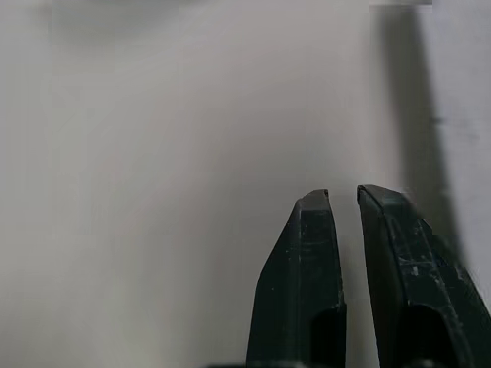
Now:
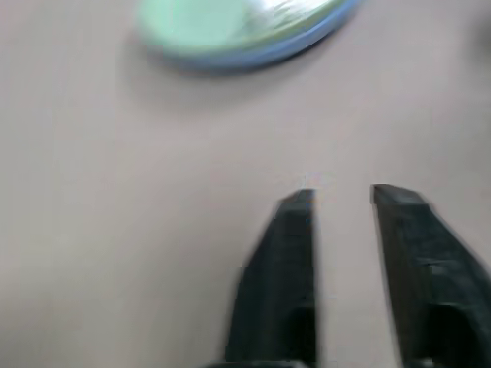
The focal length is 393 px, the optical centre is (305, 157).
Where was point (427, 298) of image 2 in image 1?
on the gripper
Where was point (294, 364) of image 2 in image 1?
on the gripper
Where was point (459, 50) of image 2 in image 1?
out of view
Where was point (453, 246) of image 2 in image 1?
on the gripper
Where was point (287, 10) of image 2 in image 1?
out of view
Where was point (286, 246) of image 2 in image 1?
on the gripper
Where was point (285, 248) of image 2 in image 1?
on the gripper
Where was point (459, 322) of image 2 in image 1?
on the gripper
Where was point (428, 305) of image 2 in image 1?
on the gripper
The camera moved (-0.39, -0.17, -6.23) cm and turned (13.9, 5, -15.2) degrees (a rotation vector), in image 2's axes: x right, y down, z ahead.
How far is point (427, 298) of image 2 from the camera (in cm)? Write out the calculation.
Match in image 1: it moves with the camera, so can't triangulate
Estimated depth: about 6.2 cm
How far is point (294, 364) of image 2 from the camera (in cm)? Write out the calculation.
Match in image 1: it moves with the camera, so can't triangulate
Estimated depth: about 5.7 cm
